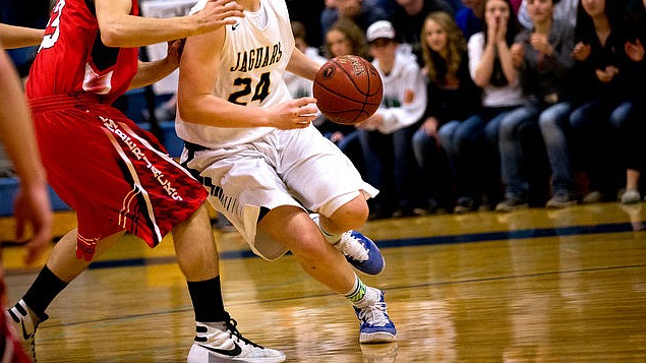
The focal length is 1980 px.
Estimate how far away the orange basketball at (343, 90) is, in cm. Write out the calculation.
Edge pixels: (312, 90), (383, 90)
Actual size ≈ 29.8 cm
Size in pixels = 383 - 312 = 71 px
Distance = focal length * actual size / size in pixels = 1980 * 29.8 / 71 = 831.0 cm
